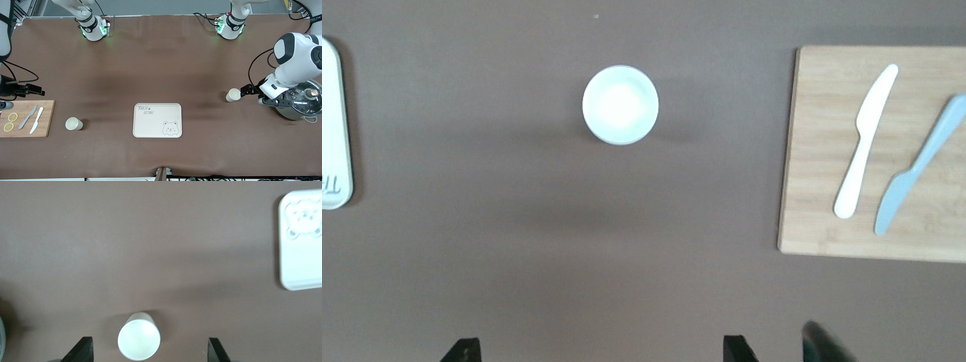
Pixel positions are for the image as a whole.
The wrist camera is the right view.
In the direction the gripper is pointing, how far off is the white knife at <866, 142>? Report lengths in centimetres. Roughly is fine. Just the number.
30

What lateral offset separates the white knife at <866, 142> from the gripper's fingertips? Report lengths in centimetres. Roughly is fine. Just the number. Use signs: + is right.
+28

